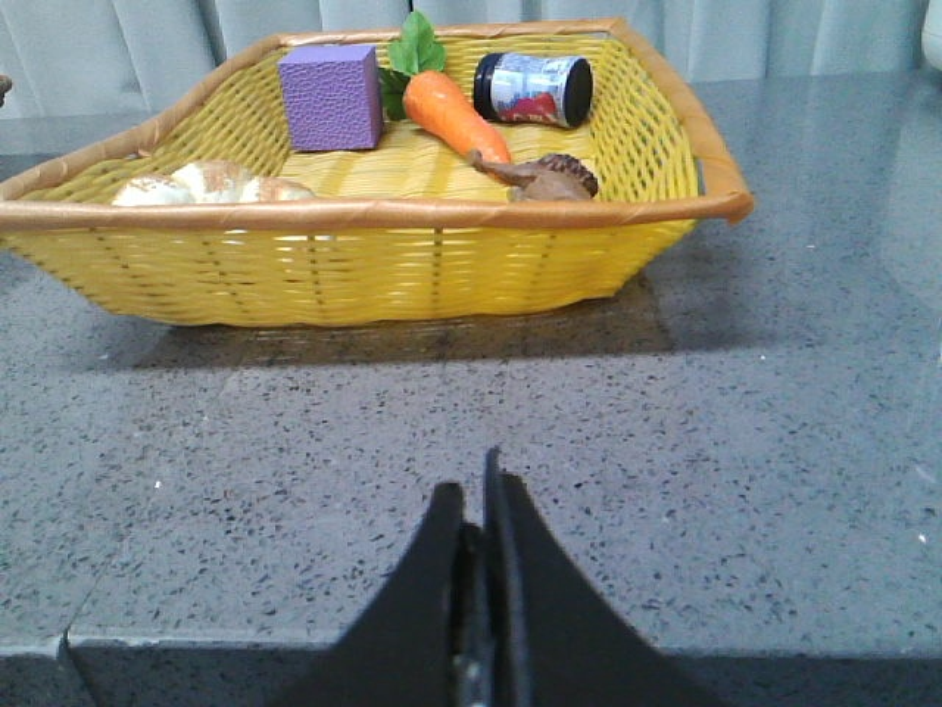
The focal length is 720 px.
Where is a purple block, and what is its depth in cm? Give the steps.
Pixel: (328, 81)
Edges: (326, 45), (335, 150)
Size in pixels = √((335 − 326)² + (150 − 45)²) = 105 px
Actual size ≈ 7.3 cm
Distance from the camera = focal length × actual size / size in pixels = 720 × 7.3 / 105 = 50.1 cm
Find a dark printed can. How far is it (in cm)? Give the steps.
Pixel: (518, 87)
Edges: (474, 87), (591, 92)
Size in pixels = √((591 − 474)² + (92 − 87)²) = 117 px
Actual size ≈ 8.7 cm
Distance from the camera = focal length × actual size / size in pixels = 720 × 8.7 / 117 = 53.5 cm
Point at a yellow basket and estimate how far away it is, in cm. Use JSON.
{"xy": [409, 236], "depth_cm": 25.9}
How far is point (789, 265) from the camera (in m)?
0.349
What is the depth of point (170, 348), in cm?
31.7
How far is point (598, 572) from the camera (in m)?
0.196
